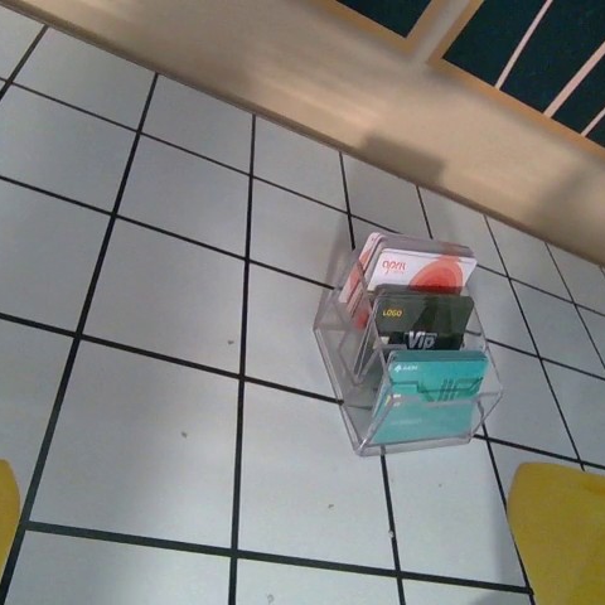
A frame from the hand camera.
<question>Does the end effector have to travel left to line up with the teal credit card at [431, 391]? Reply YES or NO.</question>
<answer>NO.</answer>
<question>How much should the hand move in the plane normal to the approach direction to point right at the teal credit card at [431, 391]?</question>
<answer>11.0 centimeters to the right; 11.8 centimeters down.</answer>
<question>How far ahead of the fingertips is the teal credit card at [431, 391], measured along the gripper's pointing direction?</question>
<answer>Approximately 19.1 centimeters.</answer>
